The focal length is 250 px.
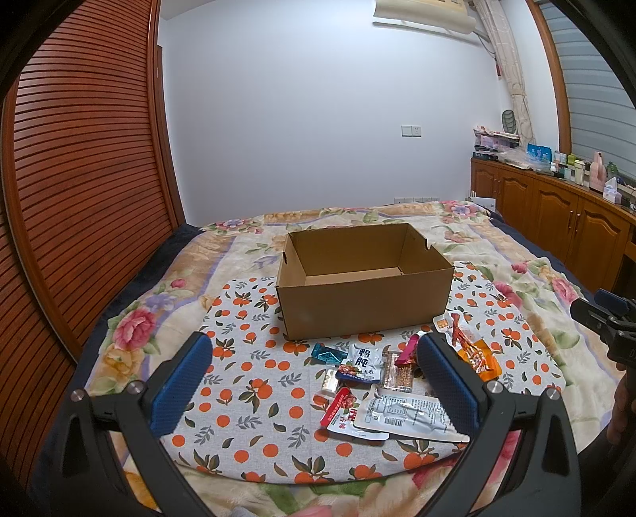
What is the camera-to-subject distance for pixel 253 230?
1049 mm

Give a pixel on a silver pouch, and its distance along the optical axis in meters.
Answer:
(410,416), 0.261 meters

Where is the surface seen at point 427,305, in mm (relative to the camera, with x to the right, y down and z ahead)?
(206, 75, 413)

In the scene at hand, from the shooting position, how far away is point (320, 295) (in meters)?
0.387

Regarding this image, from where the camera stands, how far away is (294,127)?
1639 millimetres

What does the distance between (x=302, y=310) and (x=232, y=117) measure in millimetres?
1797

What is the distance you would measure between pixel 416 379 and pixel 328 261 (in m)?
0.370

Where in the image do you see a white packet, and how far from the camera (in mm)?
(364, 360), 362 mm

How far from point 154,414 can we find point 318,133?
1918mm

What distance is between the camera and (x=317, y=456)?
0.241 m

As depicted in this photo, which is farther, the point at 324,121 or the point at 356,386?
the point at 324,121

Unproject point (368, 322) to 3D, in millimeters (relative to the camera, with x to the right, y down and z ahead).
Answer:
(95, 104, 424)

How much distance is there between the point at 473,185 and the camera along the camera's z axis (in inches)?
70.01

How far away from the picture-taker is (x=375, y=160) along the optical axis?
1.768m

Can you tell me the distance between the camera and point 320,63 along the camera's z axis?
1.394 metres

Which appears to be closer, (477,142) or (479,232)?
(479,232)

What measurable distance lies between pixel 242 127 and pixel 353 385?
188.9cm

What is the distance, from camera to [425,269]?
0.491 m

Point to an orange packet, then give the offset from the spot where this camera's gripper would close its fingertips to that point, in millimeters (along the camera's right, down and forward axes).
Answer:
(481, 360), offset (273, 124, 181)

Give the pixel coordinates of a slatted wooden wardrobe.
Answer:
[80,199]

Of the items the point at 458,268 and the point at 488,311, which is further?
the point at 458,268

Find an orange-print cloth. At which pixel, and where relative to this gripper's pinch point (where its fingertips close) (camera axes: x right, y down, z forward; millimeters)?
(247, 382), offset (-113, 159, 227)
